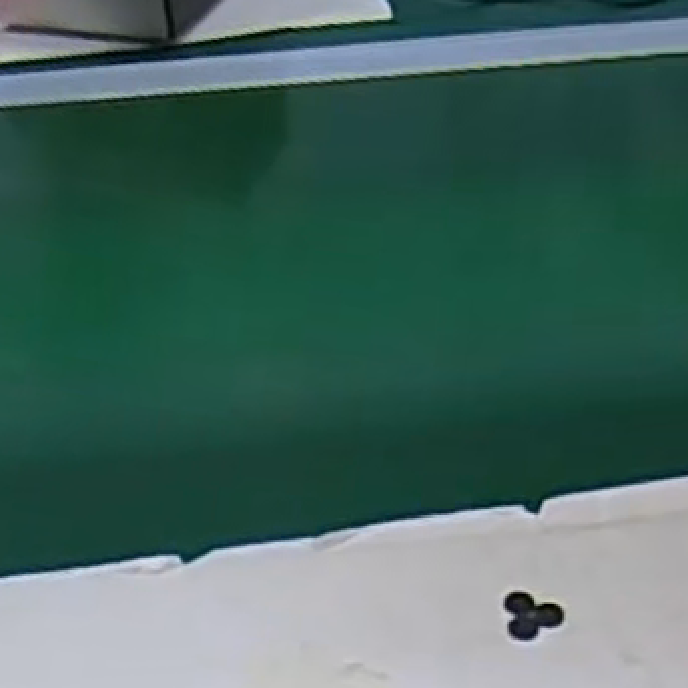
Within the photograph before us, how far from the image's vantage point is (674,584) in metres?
0.434

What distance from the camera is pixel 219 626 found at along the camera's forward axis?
42.7 cm

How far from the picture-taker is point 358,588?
0.437 metres

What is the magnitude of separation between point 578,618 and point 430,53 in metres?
0.472

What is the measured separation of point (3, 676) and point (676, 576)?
218mm

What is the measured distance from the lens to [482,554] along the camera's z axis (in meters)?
0.447

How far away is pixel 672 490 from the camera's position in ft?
1.499

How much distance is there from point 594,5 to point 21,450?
0.653 m

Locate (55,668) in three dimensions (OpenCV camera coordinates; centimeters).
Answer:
(-9.0, 10.1, 41.8)

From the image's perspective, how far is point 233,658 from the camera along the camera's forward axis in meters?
0.417

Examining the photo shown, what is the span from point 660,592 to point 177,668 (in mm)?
157

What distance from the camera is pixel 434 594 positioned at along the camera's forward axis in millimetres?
435

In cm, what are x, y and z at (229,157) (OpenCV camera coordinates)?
(-10.4, -17.0, 120.5)

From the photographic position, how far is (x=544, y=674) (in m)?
0.410

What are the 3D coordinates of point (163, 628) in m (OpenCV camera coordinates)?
(-0.058, 0.091, 0.427)

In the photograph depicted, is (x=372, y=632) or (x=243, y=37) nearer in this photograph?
(x=372, y=632)

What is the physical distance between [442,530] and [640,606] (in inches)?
2.81

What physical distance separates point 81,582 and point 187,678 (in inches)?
2.17

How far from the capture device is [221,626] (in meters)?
0.427
